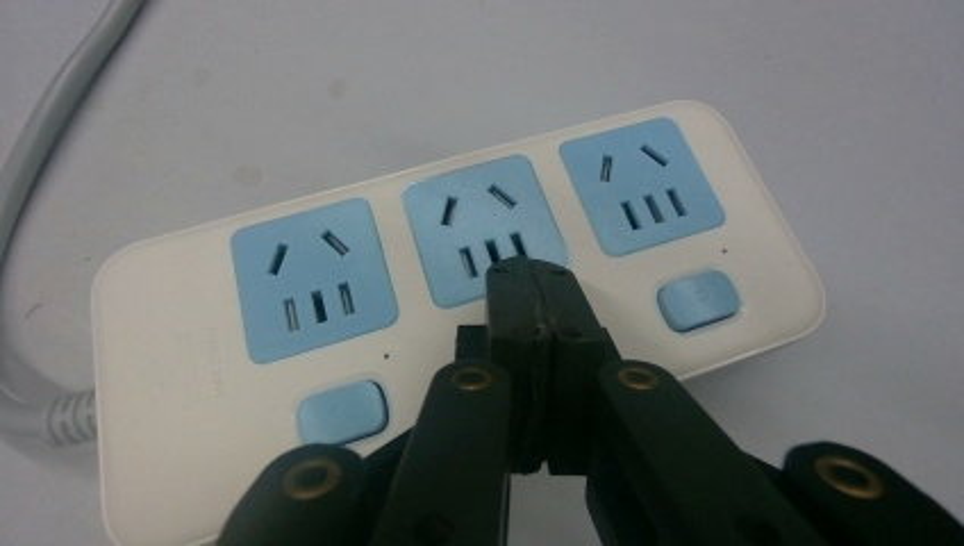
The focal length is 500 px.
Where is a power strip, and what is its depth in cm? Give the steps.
Pixel: (278, 315)
Opposite edges: (101, 417), (764, 190)
Span in pixels = √((764 - 101)² + (417 - 190)²) = 701 px
Physical span ≈ 16.4 cm
Distance = focal length · physical span / span in pixels = 500 · 16.4 / 701 = 11.7 cm
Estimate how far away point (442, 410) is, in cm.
6.5
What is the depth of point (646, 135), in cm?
13.2
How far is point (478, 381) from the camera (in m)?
0.072
